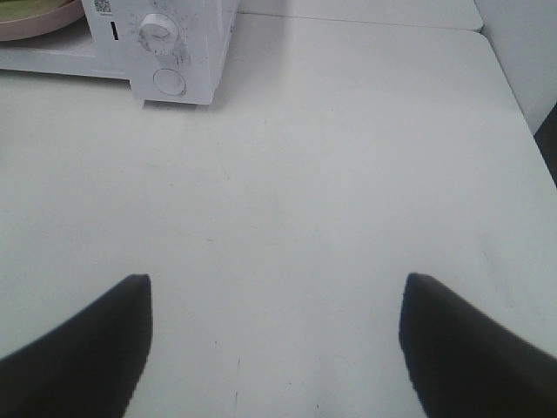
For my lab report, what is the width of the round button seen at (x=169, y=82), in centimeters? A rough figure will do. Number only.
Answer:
3
